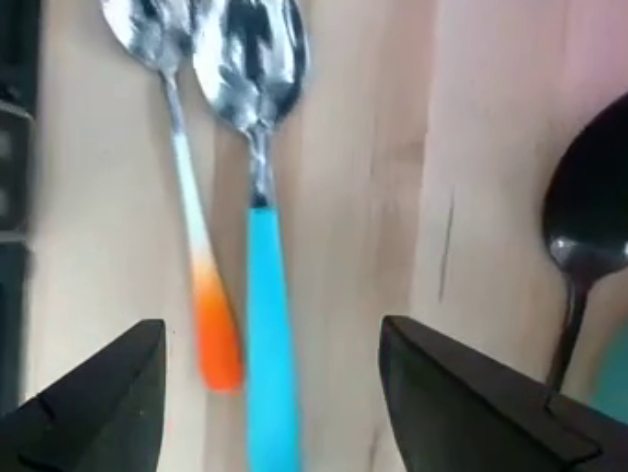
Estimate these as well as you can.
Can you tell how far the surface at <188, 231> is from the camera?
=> Around 21.2 cm
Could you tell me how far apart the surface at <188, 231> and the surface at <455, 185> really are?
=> Around 9.7 cm
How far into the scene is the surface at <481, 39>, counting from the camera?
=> Around 22.1 cm
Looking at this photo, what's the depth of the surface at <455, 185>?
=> Around 22.3 cm
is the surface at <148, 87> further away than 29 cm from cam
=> No
